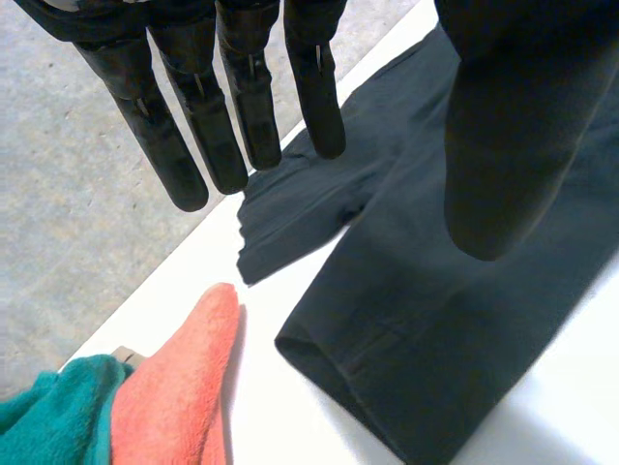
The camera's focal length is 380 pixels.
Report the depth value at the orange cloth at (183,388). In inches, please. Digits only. 10.3
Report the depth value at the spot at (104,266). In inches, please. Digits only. 24.7
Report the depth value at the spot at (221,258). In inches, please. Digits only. 19.6
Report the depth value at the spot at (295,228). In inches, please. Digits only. 15.6
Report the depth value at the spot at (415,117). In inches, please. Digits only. 16.4
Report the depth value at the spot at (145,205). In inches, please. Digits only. 25.1
